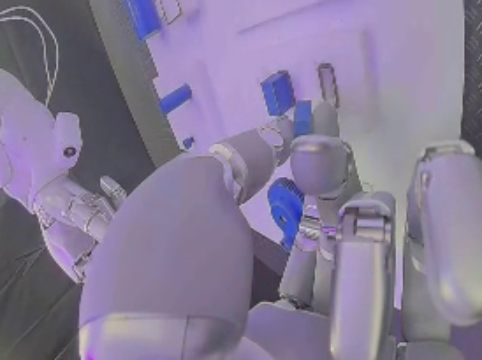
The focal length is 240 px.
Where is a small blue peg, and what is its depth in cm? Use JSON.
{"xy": [284, 211], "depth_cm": 23.5}
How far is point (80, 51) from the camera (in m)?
0.81
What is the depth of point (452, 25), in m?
0.08
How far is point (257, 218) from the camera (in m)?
0.33
